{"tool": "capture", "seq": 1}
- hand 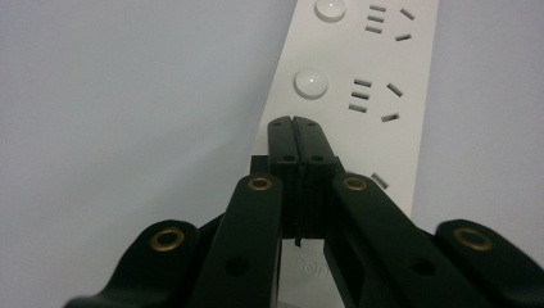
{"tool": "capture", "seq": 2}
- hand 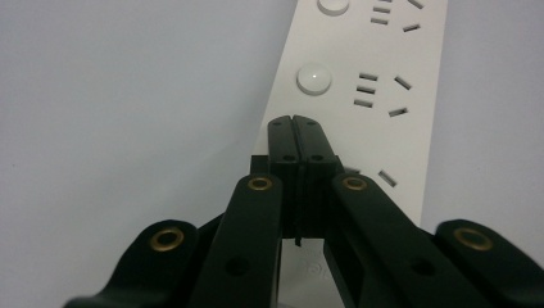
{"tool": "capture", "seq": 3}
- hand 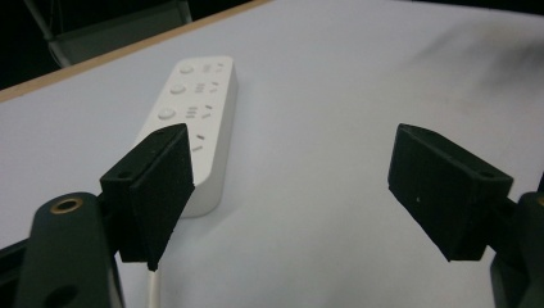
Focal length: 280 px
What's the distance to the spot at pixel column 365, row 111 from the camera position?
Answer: 28.3 cm
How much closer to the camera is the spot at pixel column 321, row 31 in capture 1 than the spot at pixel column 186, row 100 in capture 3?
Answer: 13.0 cm
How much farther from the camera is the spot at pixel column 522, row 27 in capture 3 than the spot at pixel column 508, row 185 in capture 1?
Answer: 26.8 cm
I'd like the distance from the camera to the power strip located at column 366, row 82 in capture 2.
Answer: 11.8 cm
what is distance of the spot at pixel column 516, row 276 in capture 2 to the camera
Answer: 5.1 cm
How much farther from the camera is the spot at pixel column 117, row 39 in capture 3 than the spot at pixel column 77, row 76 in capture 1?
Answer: 147.1 cm
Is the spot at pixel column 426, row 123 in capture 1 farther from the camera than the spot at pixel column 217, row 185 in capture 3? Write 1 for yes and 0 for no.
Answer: 0
